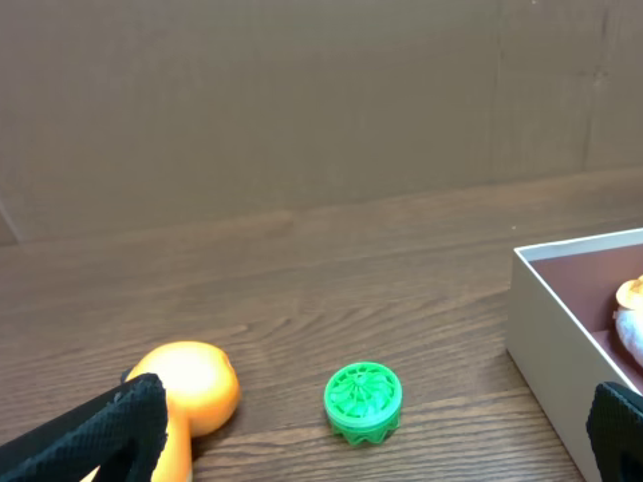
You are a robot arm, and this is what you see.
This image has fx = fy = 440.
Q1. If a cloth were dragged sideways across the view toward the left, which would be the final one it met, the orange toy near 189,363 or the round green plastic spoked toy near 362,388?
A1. the orange toy

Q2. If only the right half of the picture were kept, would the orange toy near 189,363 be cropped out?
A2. yes

